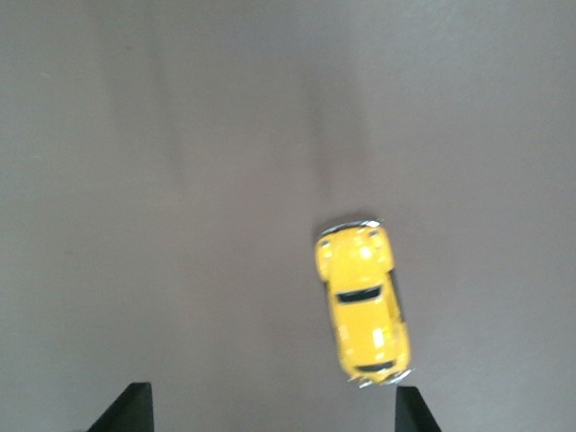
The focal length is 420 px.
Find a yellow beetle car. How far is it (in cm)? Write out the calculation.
Location: (353, 254)
Edges: (347, 223), (378, 382)
Size in the image = sqrt((378 - 347)**2 + (382 - 223)**2) = 162 px
True size ~ 10.6 cm
Depth = focal length * true size / size in the image = 420 * 10.6 / 162 = 27.5 cm
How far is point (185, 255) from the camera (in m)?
0.293
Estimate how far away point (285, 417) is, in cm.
30.9
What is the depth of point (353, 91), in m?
0.255
